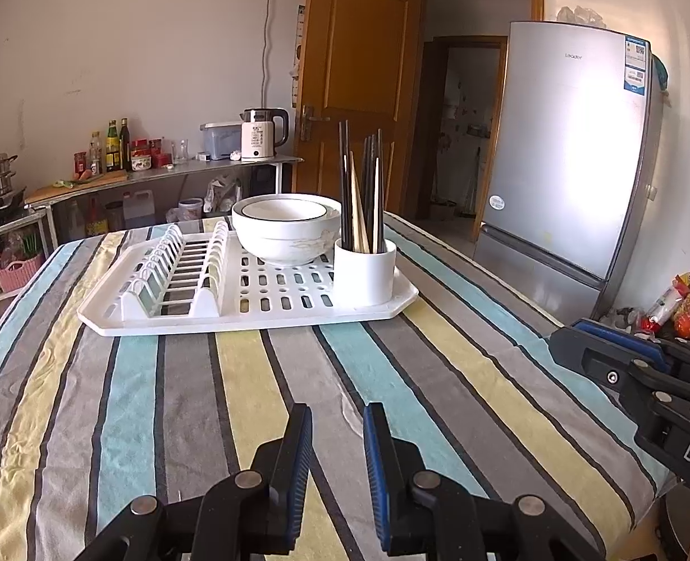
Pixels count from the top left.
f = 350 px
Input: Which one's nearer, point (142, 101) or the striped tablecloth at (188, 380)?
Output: the striped tablecloth at (188, 380)
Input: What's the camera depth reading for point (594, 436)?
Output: around 22.9 cm
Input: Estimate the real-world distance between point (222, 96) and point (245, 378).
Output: around 176.0 cm
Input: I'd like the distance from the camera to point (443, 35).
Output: around 265.8 cm
